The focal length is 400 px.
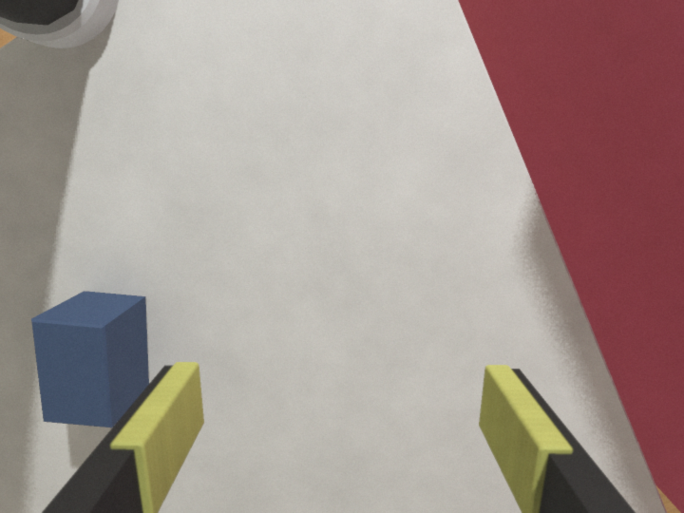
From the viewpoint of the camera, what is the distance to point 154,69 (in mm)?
264

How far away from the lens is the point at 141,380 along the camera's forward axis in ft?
1.011

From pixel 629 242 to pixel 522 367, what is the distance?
14.59 inches

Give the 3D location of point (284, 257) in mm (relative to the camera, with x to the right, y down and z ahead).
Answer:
(-42, 1, 295)

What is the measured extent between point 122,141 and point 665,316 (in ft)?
2.251

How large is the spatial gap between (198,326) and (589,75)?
503mm

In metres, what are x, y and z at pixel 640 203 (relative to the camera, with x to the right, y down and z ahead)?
(0.365, -0.064, 0.492)

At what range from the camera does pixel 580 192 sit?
2.031ft

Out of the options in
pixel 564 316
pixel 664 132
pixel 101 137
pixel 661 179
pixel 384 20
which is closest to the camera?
pixel 384 20

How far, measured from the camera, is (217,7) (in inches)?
10.01

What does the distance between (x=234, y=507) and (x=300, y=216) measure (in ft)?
0.875

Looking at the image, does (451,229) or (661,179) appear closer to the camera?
(451,229)

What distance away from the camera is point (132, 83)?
267mm

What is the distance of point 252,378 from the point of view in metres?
0.321

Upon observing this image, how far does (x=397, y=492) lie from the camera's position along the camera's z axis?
0.347 meters

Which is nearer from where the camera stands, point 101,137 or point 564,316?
point 101,137

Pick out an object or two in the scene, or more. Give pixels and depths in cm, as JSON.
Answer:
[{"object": "block", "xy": [91, 357], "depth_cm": 25.8}]

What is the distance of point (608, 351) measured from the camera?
831 millimetres
